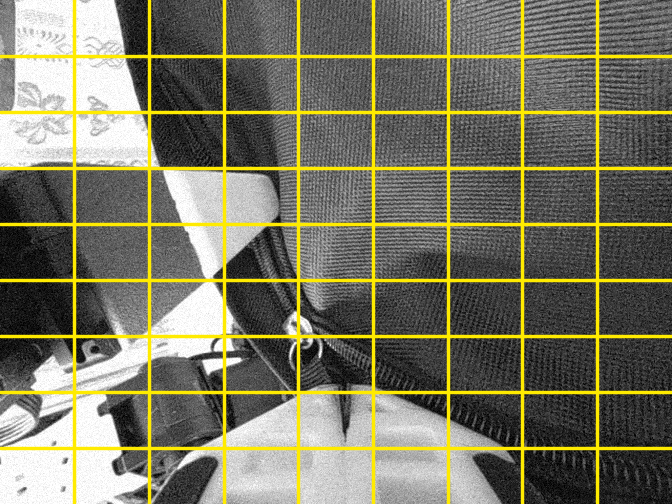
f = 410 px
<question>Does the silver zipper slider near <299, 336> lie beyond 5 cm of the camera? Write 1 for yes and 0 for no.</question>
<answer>1</answer>
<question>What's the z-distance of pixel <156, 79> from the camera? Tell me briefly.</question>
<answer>The depth at pixel <156, 79> is 15.5 cm.</answer>
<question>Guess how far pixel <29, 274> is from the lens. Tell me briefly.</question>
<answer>Pixel <29, 274> is at a depth of 12.3 cm.</answer>
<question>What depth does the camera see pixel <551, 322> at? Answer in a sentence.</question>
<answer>From the look of it, pixel <551, 322> is 9.9 cm from the camera.</answer>
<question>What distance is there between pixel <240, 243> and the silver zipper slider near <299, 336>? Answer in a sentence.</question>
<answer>Measured in 3D, the distance from pixel <240, 243> to the silver zipper slider near <299, 336> is 3.8 cm.</answer>
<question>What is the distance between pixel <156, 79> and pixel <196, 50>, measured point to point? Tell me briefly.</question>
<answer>Between pixel <156, 79> and pixel <196, 50>, the distance is 1.9 cm.</answer>
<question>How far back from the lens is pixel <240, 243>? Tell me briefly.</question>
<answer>Pixel <240, 243> appears at a camera distance of 13.4 cm.</answer>
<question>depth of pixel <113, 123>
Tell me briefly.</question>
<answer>Pixel <113, 123> sits 49.7 cm from the camera.</answer>
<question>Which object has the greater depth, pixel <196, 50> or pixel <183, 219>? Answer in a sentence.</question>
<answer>In this photo, of pixel <196, 50> and pixel <183, 219>, the more distant one is pixel <196, 50>.</answer>
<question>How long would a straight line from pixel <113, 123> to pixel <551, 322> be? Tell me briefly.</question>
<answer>The distance from pixel <113, 123> to pixel <551, 322> is 54.3 cm.</answer>
